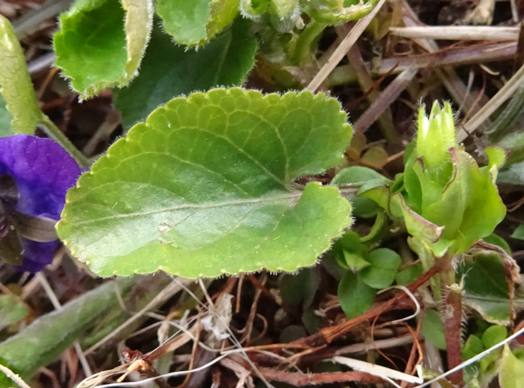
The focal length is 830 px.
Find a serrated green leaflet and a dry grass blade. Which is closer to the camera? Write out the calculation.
Serrated green leaflet: pixel (214, 188), depth ≈ 11.1 cm
Dry grass blade: pixel (450, 57), depth ≈ 13.2 cm
Compare the depths: 11.1 < 13.2
Answer: serrated green leaflet
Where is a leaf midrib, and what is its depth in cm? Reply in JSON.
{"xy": [200, 206], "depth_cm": 11.0}
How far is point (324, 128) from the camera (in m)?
0.110
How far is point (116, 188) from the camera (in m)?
0.105
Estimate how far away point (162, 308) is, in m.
0.136
